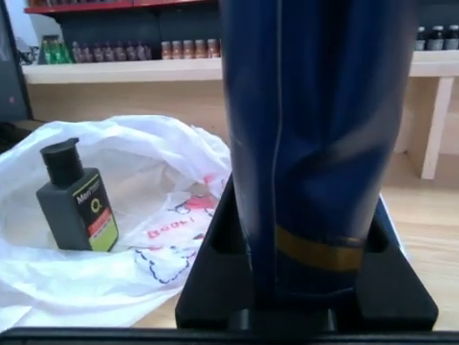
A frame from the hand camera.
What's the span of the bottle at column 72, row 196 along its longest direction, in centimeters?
I'd put the bottle at column 72, row 196 at 11.7 cm.

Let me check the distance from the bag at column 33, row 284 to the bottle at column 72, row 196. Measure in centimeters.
roughly 8.4 cm

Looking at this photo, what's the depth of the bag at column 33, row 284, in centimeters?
The depth is 27.6 cm.

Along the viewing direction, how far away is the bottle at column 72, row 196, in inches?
It's roughly 12.4 in from the lens.

